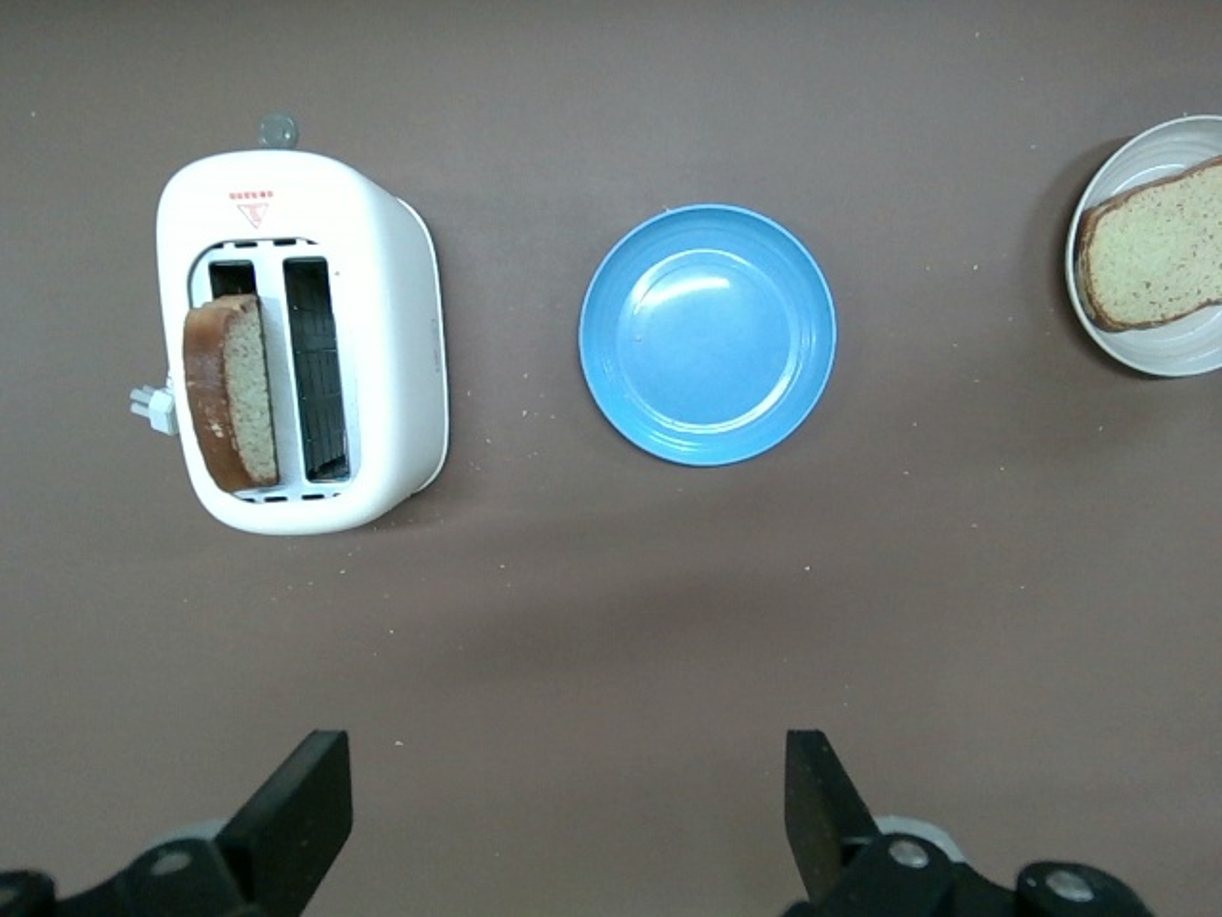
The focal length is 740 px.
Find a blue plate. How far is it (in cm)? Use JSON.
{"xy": [707, 339], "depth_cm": 58.6}
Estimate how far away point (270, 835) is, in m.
0.116
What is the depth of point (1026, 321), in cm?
60.4
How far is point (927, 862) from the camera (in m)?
0.101
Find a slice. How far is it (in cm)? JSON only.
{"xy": [222, 333], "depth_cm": 37.2}
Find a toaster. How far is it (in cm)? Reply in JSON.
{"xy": [287, 228], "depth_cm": 41.2}
